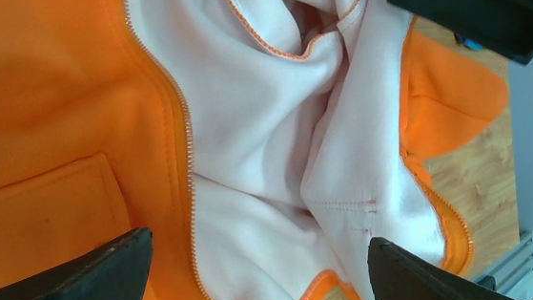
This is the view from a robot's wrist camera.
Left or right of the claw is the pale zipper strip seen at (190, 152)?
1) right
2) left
2
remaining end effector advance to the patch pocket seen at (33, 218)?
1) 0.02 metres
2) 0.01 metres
1
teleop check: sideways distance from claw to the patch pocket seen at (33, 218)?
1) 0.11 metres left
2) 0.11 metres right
1
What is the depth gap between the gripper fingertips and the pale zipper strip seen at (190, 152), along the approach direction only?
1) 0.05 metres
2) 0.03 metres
1
